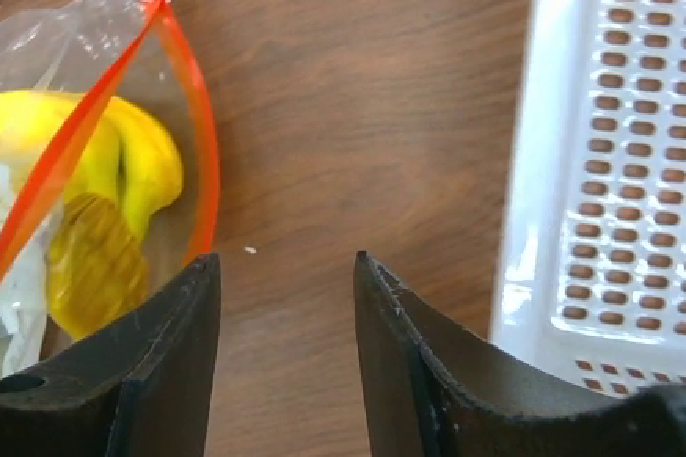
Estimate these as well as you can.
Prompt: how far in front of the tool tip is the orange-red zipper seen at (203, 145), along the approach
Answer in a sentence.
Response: Along the tool axis, the orange-red zipper seen at (203, 145) sits beyond the tool tip by 5.0 inches.

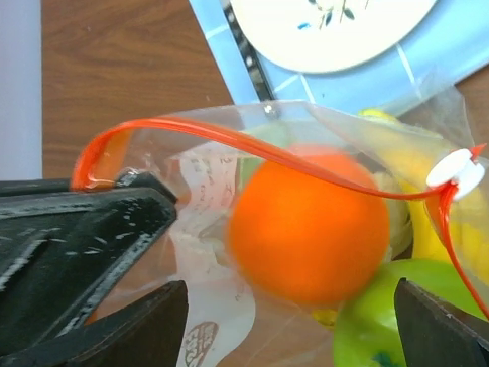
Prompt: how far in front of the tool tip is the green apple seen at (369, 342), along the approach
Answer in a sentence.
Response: Along the tool axis, the green apple seen at (369, 342) sits beyond the tool tip by 0.2 inches.

